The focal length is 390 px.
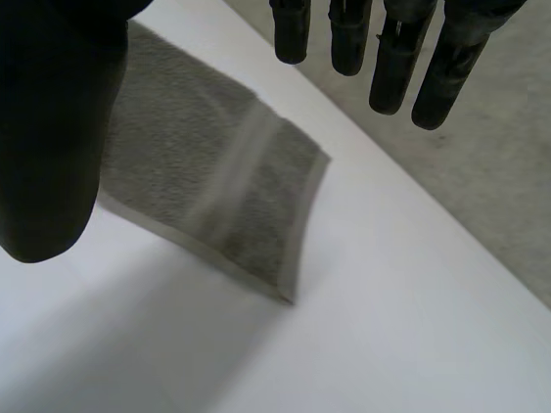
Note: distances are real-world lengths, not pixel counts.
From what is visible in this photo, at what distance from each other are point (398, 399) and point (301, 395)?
87mm

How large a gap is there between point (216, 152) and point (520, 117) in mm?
459

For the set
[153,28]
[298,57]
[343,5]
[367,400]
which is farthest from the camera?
[153,28]

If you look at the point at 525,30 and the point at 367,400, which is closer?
the point at 367,400

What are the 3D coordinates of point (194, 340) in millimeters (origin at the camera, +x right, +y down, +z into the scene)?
(-47, 78, 224)

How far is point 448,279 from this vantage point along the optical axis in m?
0.455

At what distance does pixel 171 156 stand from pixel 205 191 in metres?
0.037

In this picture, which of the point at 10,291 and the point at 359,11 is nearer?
the point at 359,11

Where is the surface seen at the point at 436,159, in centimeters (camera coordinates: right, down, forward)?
(25.7, -7.6, 61.7)

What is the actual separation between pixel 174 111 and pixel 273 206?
11.4 cm

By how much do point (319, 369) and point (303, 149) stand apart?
8.58 inches

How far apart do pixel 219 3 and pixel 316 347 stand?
0.676 metres

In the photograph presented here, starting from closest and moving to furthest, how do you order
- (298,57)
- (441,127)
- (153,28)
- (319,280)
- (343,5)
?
(343,5) < (298,57) < (319,280) < (153,28) < (441,127)

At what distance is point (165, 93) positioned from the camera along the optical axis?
1.057ft

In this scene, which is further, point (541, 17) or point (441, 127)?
point (441, 127)

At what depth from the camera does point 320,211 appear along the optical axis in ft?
1.301

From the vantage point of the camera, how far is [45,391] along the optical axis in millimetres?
169

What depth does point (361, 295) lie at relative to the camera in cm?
33.7

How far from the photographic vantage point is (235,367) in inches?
8.89

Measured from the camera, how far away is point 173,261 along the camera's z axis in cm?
25.3

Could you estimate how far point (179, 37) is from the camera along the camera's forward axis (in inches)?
20.42

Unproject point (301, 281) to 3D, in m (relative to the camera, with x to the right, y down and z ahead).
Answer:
(0.021, 0.059, 0.307)

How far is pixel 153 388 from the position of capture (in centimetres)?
19.4
